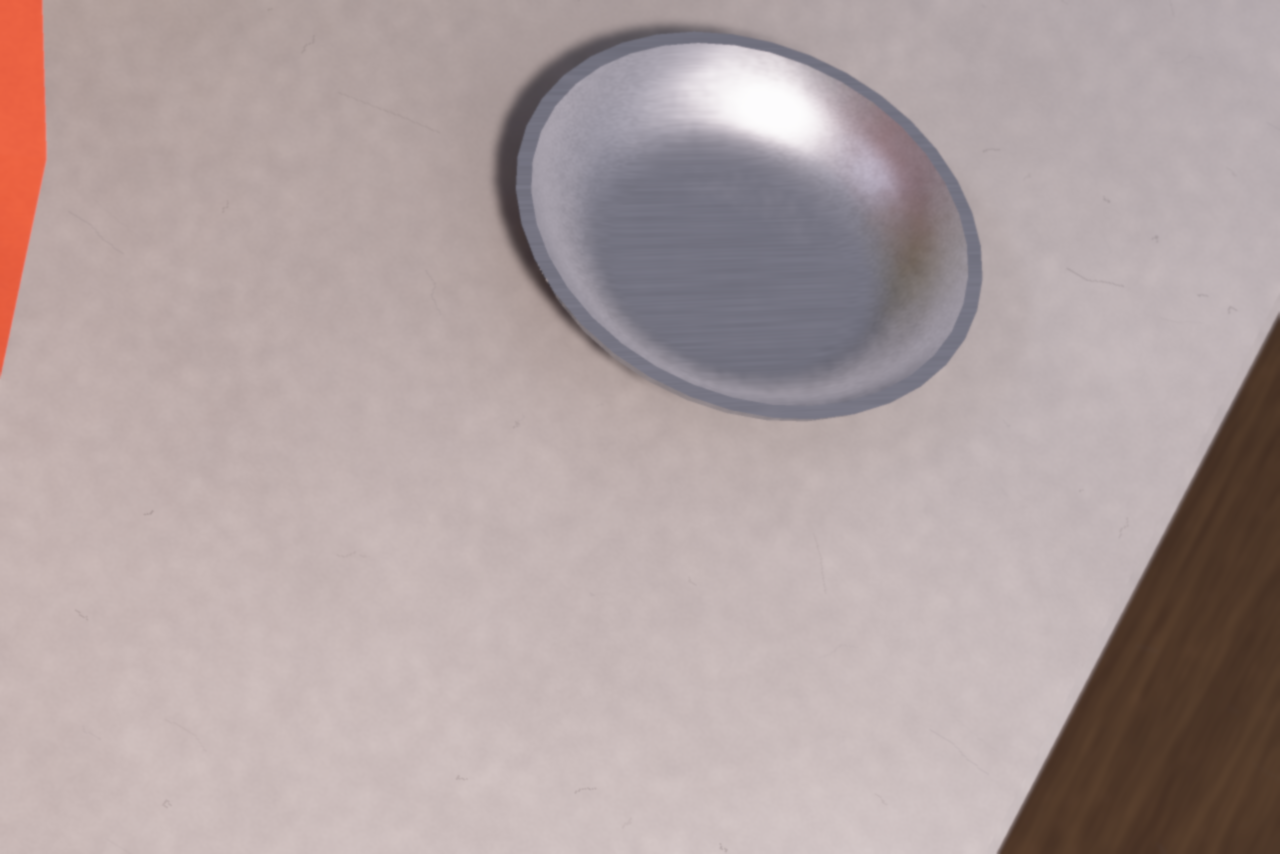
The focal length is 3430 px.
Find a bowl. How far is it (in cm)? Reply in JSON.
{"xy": [748, 226], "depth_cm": 68.3}
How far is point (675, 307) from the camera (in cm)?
66.6
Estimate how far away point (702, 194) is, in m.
0.685
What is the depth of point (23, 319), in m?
0.628
